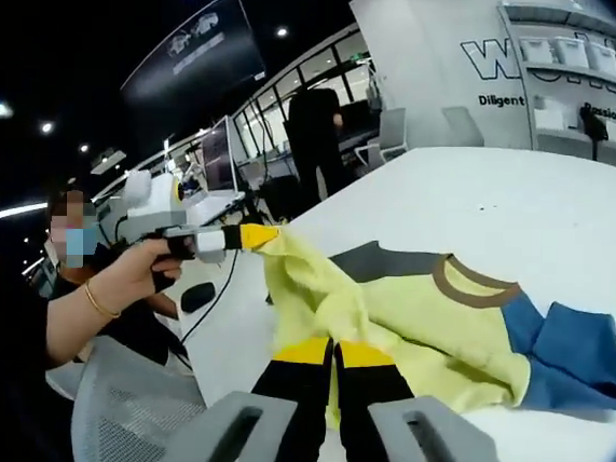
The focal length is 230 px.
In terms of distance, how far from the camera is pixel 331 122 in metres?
1.687

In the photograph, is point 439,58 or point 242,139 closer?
point 439,58

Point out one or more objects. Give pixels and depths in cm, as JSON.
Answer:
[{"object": "shirt", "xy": [423, 327], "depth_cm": 22.5}]

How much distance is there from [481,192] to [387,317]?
0.421m

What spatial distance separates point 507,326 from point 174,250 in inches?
15.24

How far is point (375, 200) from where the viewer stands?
60.4cm

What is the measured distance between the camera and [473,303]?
21.7 cm

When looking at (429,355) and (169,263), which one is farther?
(169,263)

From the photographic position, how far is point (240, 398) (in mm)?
53

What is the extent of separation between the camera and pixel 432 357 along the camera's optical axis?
187mm

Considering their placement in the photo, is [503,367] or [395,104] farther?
[395,104]

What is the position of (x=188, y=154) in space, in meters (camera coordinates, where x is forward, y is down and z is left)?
(4.945, -1.908, 3.050)

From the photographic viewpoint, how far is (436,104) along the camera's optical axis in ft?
6.203

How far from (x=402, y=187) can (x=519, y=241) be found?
0.396 metres

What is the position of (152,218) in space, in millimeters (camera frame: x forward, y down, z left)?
(208, -14, 172)

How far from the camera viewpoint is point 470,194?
0.441 metres

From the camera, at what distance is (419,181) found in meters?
0.617

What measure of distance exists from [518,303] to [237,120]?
660.5 centimetres
